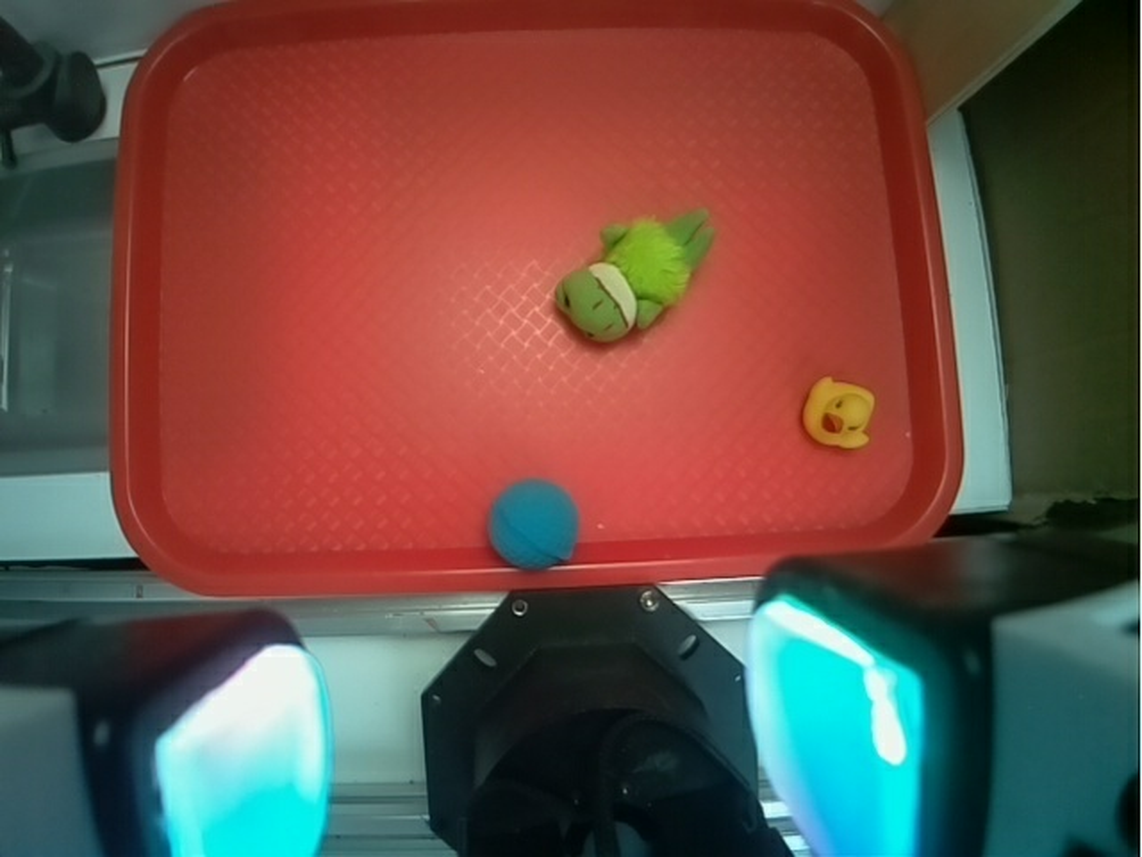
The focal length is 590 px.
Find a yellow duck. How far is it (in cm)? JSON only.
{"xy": [837, 413], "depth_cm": 27.5}
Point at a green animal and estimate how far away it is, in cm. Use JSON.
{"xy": [634, 279], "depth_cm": 26.7}
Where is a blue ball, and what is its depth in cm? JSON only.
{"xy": [536, 522], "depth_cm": 25.5}
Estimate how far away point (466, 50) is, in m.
0.295
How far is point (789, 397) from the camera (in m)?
0.288
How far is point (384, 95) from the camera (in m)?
0.293
